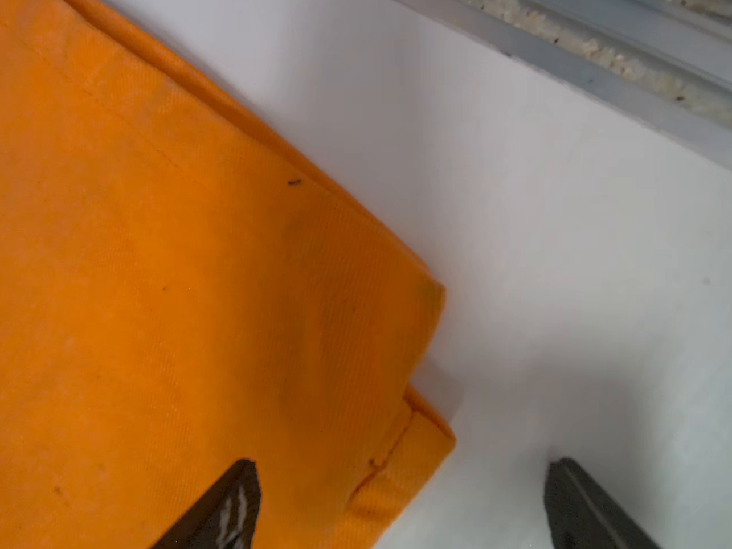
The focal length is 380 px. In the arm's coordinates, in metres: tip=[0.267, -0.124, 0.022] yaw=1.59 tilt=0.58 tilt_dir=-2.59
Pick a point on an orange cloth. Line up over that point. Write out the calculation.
Orange cloth: at (89, 306)
Going straight down, the gripper lands at: (415, 455)
Gap right in the image: about -0.122 m
Gap up in the image: about 0.034 m
Image right, in the arm's axes = (cos(yaw), sin(yaw)) = (cos(1.59), sin(1.59)) = (-0.019, 1.000)
Image up, in the arm's axes = (-sin(yaw), cos(yaw)) = (-1.000, -0.019)
Move = gap right * image right + gap up * image up = -0.122 * (-0.019, 1.000) + 0.034 * (-1.000, -0.019) = (-0.032, -0.123) m
Goal = tip + move = (0.267, -0.124) + (-0.032, -0.123) = (0.235, -0.247) m
Distance to move = sqrt((-0.032)^2 + (-0.123)^2) = 0.127 m
Lined up before the move (within 0.02 m)? 0.127 >= 0.02, so no
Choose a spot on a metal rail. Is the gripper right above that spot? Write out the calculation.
Metal rail: at (681, 98)
Going straight down, the gripper lands at: (415, 455)
Gap right in the image: about 0.073 m
Gap up in the image: about 0.097 m
Image right, in the arm's axes = (cos(yaw), sin(yaw)) = (cos(1.59), sin(1.59)) = (-0.019, 1.000)
Image up, in the arm's axes = (-sin(yaw), cos(yaw)) = (-1.000, -0.019)
Move = gap right * image right + gap up * image up = 0.073 * (-0.019, 1.000) + 0.097 * (-1.000, -0.019) = (-0.098, 0.071) m
Goal = tip + move = (0.267, -0.124) + (-0.098, 0.071) = (0.169, -0.053) m
Distance to move = sqrt((-0.098)^2 + 0.071^2) = 0.121 m
Lined up (within 0.02 m)? 0.121 >= 0.02, so no
